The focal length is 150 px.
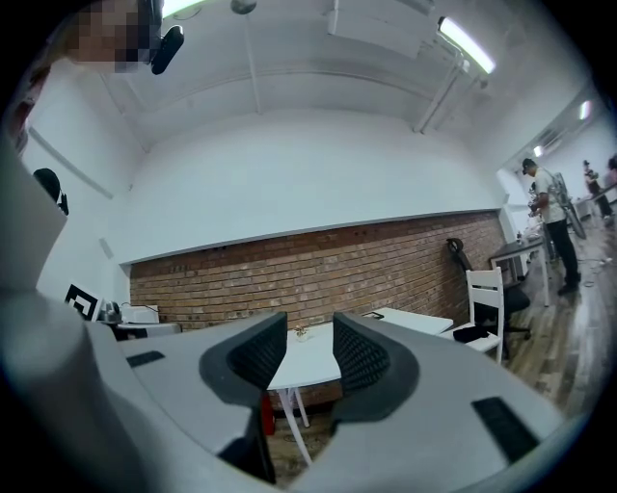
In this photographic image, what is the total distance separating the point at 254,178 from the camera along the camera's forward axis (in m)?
1.089

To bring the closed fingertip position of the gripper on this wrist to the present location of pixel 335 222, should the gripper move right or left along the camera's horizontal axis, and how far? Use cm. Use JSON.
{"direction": "right", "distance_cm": 18.6}

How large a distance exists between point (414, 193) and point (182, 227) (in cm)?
204.7

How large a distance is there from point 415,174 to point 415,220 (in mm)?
504

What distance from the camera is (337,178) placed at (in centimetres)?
114.0

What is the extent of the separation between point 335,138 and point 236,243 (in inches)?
54.49

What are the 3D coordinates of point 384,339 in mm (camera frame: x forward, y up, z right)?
(63, -49, 38)

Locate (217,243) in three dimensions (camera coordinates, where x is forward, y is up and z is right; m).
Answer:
(0.935, 0.011, -0.658)

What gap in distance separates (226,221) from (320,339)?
98.7cm

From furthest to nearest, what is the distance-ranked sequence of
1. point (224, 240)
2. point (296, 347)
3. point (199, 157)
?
point (199, 157), point (224, 240), point (296, 347)

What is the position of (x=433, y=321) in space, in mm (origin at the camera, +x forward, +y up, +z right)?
(504, -353, 568)

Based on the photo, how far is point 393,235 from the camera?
118.2 centimetres

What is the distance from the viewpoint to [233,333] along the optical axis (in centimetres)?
6.9

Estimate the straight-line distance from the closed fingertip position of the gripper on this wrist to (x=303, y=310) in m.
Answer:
0.957

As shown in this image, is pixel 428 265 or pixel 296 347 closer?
pixel 296 347

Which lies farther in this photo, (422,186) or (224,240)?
(422,186)

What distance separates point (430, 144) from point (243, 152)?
2.455 m

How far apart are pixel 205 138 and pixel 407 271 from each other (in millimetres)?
2469

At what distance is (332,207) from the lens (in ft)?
3.468

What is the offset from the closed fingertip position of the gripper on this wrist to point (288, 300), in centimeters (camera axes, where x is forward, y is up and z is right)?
(87.7, -34.5, -14.3)

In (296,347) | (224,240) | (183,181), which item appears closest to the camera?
(296,347)

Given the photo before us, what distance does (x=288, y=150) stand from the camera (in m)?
1.202

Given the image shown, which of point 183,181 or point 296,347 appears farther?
point 183,181

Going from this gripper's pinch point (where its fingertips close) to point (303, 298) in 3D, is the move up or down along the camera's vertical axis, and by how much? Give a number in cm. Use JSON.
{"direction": "down", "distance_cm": 32.6}

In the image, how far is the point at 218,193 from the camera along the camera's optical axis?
1.033 metres

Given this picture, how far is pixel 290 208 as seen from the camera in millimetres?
1033

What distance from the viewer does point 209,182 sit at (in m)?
1.058
